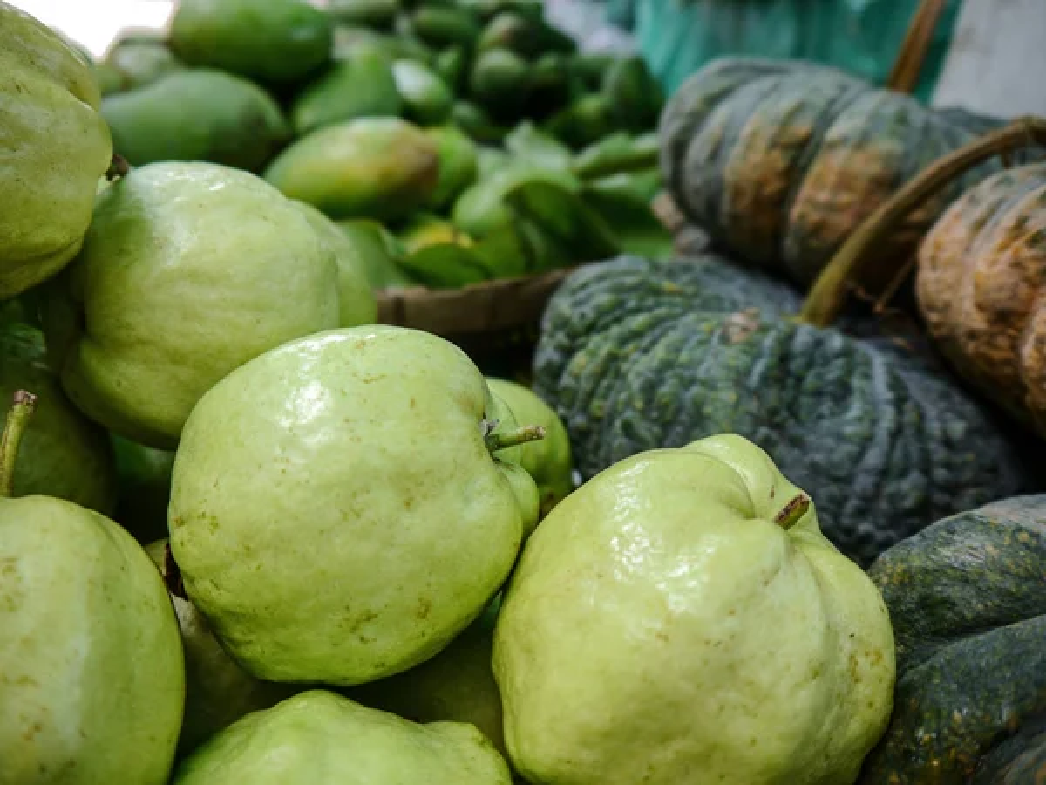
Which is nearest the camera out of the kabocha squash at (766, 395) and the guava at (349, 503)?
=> the guava
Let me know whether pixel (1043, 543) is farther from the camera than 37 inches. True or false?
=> false
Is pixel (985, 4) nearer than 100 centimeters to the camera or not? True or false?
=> true
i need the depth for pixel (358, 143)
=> 68.6 centimeters
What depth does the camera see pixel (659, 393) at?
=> 52.2 centimeters
